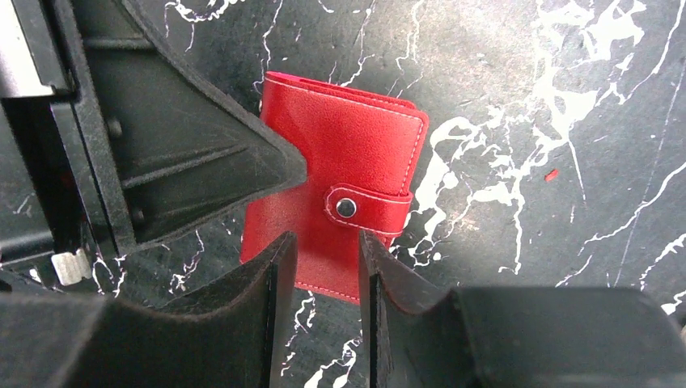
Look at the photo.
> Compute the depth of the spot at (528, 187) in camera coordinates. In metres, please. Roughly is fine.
0.17 m
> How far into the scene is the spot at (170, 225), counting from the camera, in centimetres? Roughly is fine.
12 cm
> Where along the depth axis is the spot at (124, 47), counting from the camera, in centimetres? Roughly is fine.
10 cm
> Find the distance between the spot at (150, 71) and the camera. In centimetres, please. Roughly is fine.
11 cm
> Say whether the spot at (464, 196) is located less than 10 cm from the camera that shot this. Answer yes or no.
no
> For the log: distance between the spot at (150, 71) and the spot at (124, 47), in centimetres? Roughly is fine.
1 cm
